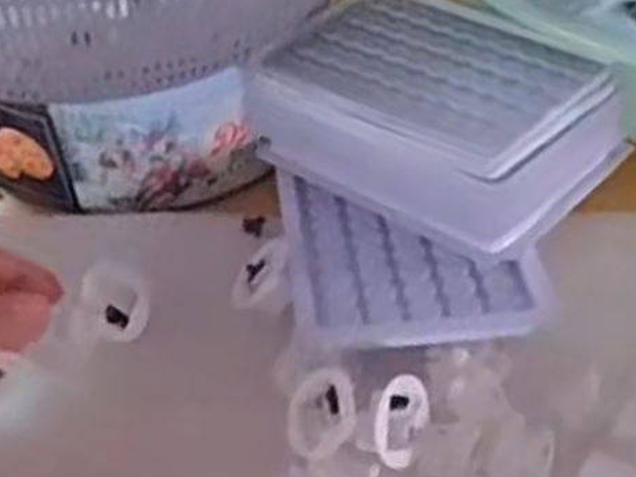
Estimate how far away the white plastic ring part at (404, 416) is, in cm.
39.0
